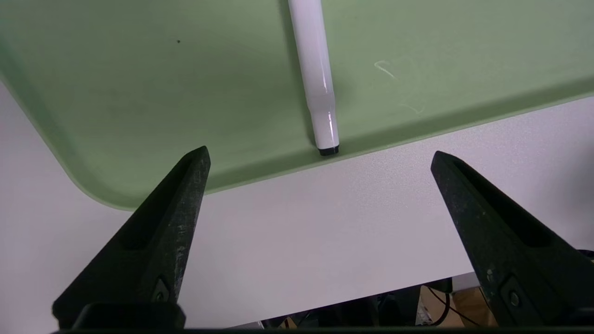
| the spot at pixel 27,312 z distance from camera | 23.5 centimeters |
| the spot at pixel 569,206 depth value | 22.3 centimeters |
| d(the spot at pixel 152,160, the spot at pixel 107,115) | 3.5 centimeters |
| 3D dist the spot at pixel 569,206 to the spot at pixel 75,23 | 34.1 centimeters |
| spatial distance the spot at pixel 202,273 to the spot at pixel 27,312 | 14.4 centimeters |
